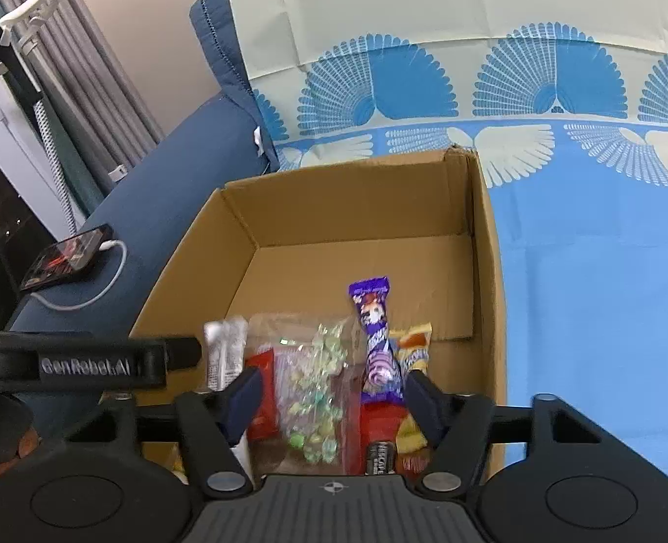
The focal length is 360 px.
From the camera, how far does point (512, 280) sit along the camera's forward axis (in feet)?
1.130

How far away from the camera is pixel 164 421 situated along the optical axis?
79mm

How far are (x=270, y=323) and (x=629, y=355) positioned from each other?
34.3cm

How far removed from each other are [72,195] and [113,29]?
0.481 metres

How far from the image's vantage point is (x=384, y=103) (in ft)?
1.813

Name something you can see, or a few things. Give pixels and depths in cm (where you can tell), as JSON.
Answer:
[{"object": "purple bar", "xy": [378, 338], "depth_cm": 28.5}, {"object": "yellow bar", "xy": [414, 353], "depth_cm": 26.4}, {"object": "red Nescafe stick", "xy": [380, 451]}, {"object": "silver foil sachet", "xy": [223, 353], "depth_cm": 29.7}, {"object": "open cardboard box", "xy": [485, 255]}]

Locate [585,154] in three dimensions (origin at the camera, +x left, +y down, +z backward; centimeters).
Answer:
(-36.0, -17.2, -41.8)

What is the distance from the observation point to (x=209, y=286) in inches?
14.73

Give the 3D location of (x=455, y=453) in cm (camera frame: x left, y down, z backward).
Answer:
(-2.4, 3.6, -6.4)

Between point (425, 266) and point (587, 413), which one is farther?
point (425, 266)

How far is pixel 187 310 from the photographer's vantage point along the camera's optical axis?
341 millimetres

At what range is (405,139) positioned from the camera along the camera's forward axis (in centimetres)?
56.1

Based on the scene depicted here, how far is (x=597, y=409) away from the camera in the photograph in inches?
8.99

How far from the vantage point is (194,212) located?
1.486 ft

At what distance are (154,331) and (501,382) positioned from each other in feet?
0.919

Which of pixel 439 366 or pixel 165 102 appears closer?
pixel 439 366

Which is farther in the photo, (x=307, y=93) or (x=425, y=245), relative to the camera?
(x=307, y=93)

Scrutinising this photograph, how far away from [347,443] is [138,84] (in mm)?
1060
